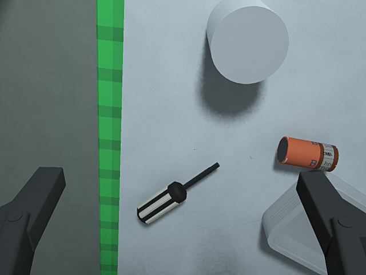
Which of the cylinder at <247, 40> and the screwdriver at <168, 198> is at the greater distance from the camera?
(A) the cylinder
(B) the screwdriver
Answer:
(B) the screwdriver
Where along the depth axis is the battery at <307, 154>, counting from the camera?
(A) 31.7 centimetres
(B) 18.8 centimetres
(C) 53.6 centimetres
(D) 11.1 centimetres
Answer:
(A) 31.7 centimetres
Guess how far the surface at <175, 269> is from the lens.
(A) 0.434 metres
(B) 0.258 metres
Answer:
(A) 0.434 metres
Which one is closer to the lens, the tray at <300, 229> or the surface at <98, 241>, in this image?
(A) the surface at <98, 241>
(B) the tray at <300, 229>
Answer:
(B) the tray at <300, 229>
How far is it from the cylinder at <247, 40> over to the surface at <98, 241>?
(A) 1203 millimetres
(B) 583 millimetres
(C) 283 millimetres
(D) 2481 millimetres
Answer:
(A) 1203 millimetres
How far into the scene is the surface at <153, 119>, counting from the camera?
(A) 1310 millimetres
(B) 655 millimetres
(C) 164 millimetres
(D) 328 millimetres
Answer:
(D) 328 millimetres
